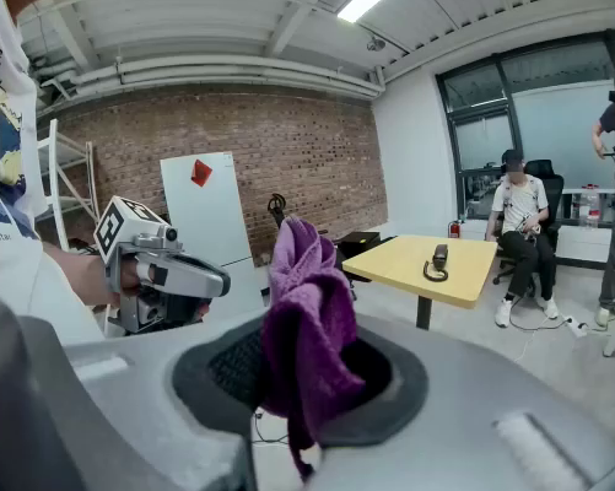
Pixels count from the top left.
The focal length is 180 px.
(1) When you look at this picture and think about how far things are from the camera, which would you say is nearer, point (334, 84) or the spot at (438, 262)? Reply in plain English.
Solution: The spot at (438, 262) is nearer the lens.
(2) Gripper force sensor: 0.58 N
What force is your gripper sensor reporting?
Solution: The gripper force sensor reports 0.58 N.
(3) How long would a straight line from the spot at (438, 262) to point (371, 76) be? Reply in plain English.
Solution: It comes to 3.18 m.
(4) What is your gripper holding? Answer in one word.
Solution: Cloth
(5) Please estimate how far point (308, 86) lies from point (334, 84). Reply in plain English.
Solution: It's about 0.35 m.
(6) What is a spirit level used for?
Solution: A spirit level is used to check whether a surface is perfectly horizontal or vertical.
(7) Could you figure out which of point (409, 147) and point (188, 224) is farther away? Reply in plain English.
Solution: Point (409, 147) is the farther one.
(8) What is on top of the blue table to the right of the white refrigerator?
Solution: The table is yellow; a dark object is on it.
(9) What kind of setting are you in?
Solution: You are in an indoor room with a brick wall, a large window and exposed ceiling pipes.
